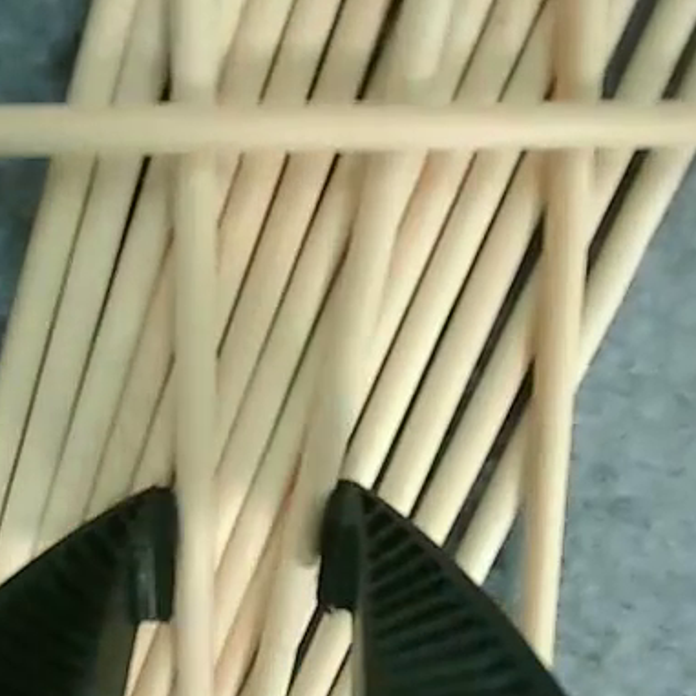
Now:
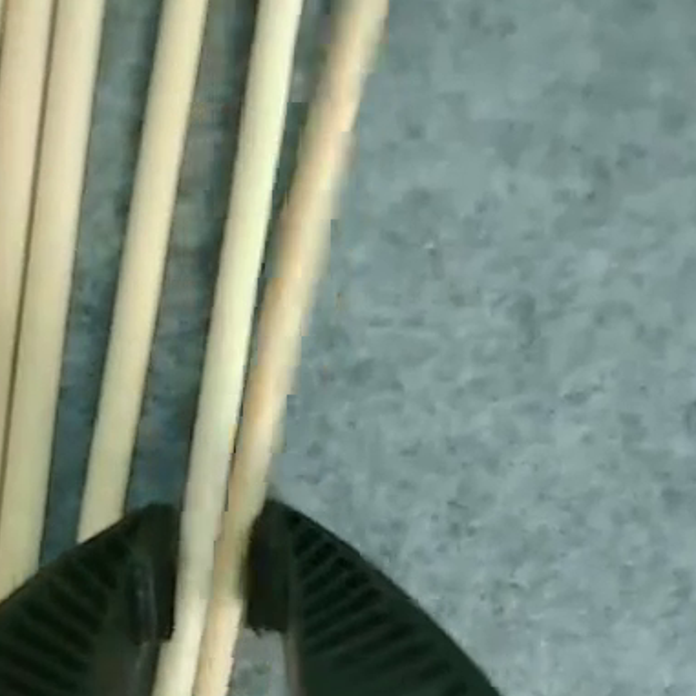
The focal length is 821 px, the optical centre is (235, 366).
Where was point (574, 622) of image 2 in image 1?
out of view
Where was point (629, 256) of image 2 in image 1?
out of view
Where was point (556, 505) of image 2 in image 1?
out of view
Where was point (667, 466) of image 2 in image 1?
out of view
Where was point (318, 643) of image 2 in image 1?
on the gripper
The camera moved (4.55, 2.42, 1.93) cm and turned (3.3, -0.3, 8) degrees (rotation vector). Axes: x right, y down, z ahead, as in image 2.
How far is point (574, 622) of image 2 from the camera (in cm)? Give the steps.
In image 1: out of view, so can't triangulate
Depth by eye: about 12.7 cm
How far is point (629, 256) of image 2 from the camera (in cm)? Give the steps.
In image 1: out of view, so can't triangulate
Depth by eye: about 11.8 cm
